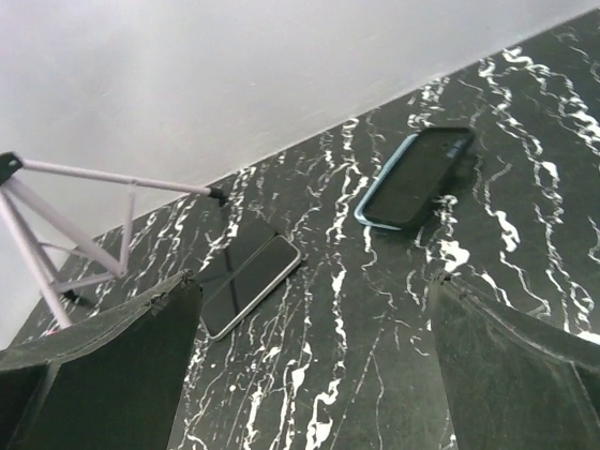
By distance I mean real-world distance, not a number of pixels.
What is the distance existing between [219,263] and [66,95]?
430 mm

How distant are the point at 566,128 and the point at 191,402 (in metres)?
0.493

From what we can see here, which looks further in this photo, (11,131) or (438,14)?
(11,131)

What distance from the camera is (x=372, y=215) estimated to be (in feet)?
1.549

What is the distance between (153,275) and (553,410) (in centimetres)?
68.9

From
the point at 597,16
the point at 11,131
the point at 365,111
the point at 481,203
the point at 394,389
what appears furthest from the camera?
the point at 11,131

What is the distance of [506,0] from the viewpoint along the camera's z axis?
56.3 centimetres

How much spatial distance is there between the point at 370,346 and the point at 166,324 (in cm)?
29.1

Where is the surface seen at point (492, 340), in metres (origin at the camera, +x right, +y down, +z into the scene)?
(0.043, 0.026, 0.092)

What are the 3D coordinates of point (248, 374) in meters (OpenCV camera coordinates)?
(-0.053, 0.155, 0.436)

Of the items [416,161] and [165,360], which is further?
[416,161]

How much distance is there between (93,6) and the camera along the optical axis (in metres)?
0.640

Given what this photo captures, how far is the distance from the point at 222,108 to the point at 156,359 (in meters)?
0.669

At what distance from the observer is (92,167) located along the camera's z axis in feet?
2.791

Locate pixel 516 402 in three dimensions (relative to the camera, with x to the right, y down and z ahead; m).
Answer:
(0.043, 0.035, 0.081)

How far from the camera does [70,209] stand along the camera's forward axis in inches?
36.97

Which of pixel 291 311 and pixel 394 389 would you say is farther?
pixel 291 311

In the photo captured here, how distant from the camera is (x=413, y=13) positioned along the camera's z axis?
590 millimetres

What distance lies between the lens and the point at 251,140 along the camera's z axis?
0.764 metres

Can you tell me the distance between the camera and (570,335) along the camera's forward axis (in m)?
0.087

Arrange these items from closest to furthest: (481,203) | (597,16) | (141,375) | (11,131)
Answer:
(141,375)
(481,203)
(597,16)
(11,131)

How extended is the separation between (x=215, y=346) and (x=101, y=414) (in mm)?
428

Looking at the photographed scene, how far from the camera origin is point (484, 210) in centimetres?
41.1
